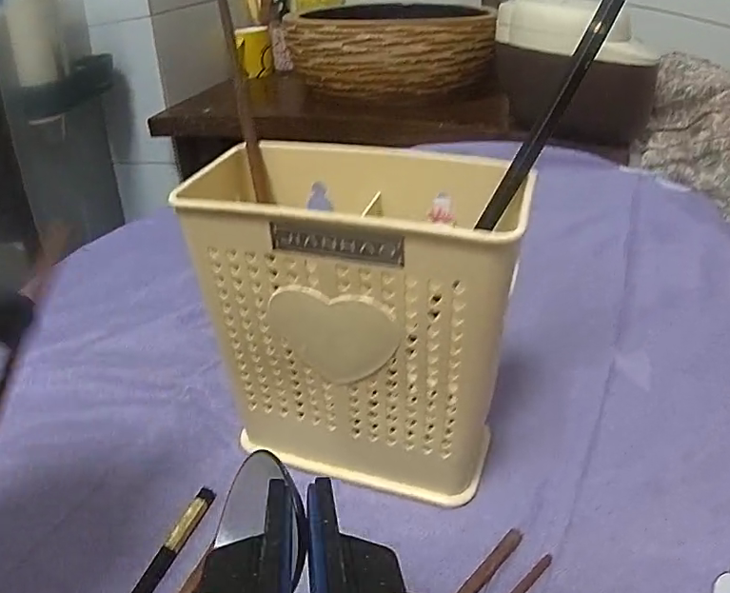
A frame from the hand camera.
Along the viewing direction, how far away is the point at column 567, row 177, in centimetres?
58.6 centimetres

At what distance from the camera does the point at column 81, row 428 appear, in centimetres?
32.8 centimetres

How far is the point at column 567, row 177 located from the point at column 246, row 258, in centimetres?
45.3 centimetres

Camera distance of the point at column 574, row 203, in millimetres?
547 millimetres

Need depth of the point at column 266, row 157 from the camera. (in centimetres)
28.1 centimetres

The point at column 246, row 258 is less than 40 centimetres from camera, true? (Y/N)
Y

